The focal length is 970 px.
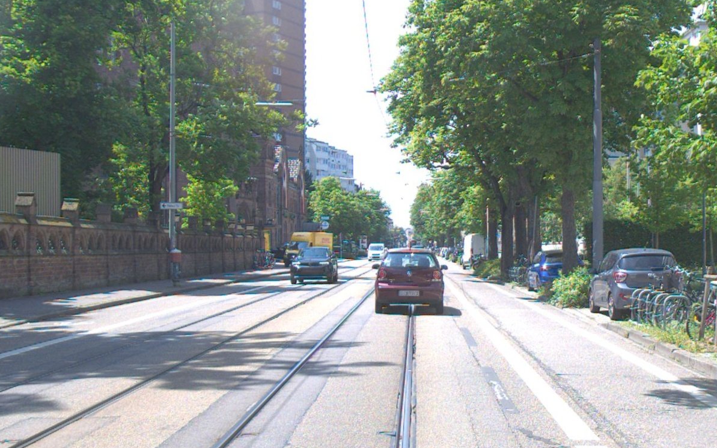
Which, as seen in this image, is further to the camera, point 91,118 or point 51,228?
point 91,118

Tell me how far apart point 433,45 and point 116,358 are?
60.5 ft

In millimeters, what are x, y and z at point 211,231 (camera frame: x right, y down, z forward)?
(-7984, 426, 54086)

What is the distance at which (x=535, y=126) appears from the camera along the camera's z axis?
28047mm

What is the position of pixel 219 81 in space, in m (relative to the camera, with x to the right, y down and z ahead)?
(-7.75, -7.62, 55.60)

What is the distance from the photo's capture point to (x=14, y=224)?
27.9m

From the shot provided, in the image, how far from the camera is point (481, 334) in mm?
17163

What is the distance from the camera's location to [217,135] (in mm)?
49572

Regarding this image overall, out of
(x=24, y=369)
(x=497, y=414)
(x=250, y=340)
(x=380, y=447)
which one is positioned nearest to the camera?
(x=380, y=447)

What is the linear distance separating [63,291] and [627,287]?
18.5 metres

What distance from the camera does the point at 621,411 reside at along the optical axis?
29.9 ft

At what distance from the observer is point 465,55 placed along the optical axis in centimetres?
2942

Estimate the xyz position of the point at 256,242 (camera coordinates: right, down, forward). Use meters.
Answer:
(-7.15, 1.25, 69.34)

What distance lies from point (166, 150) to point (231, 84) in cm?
683

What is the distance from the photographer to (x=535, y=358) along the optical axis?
13559mm

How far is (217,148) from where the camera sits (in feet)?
164

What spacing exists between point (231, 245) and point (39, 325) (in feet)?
125

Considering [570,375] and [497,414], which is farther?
[570,375]

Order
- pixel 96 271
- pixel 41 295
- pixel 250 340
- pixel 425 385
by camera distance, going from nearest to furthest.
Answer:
pixel 425 385
pixel 250 340
pixel 41 295
pixel 96 271

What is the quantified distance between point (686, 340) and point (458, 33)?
55.2 ft

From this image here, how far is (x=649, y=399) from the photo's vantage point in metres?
9.96

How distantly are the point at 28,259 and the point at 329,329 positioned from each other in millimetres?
13735

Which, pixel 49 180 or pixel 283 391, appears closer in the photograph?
pixel 283 391
